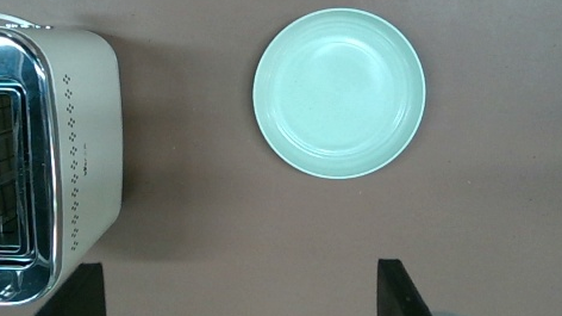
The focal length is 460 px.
**Question:** With x increasing rightward, is the step dx from the image centre to the toaster at (x=29, y=91) positive?
**Answer:** no

**Question:** Does the right side of the frame lie nearer to the toaster at (x=29, y=91) than the left side does?
**Answer:** no

